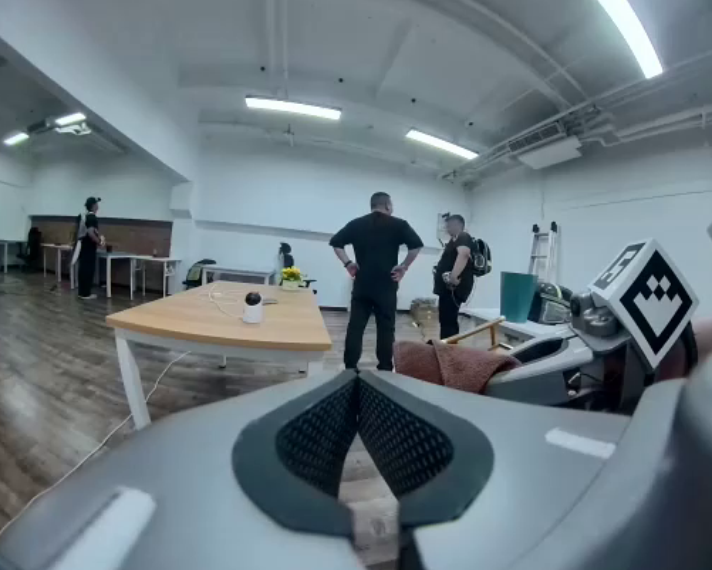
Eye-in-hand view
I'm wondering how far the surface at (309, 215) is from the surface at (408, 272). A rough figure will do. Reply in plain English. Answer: ~2.2 m
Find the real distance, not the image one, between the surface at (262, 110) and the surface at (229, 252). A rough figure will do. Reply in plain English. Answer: Best guess: 2.5 m.
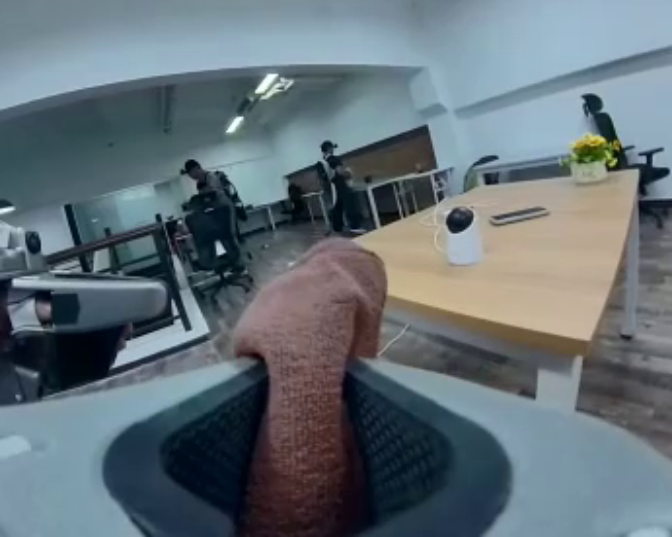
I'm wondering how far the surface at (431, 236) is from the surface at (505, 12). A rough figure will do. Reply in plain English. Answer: ~3.3 m
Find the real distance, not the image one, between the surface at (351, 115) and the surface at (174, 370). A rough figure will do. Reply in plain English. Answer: Best guess: 4.8 m.
